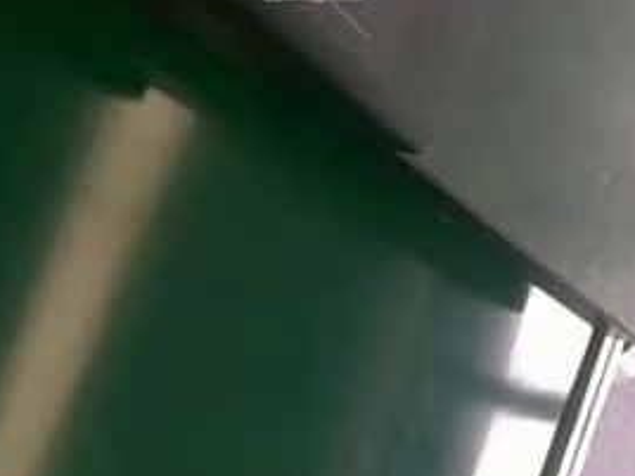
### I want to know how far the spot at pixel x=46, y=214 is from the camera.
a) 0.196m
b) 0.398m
b) 0.398m

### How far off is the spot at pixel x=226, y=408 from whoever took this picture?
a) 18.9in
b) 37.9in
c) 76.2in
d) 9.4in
a) 18.9in

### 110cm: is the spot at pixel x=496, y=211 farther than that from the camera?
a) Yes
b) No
b) No

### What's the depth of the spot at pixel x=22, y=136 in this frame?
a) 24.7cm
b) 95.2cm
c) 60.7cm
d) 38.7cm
d) 38.7cm

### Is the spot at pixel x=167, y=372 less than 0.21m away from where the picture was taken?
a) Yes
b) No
b) No

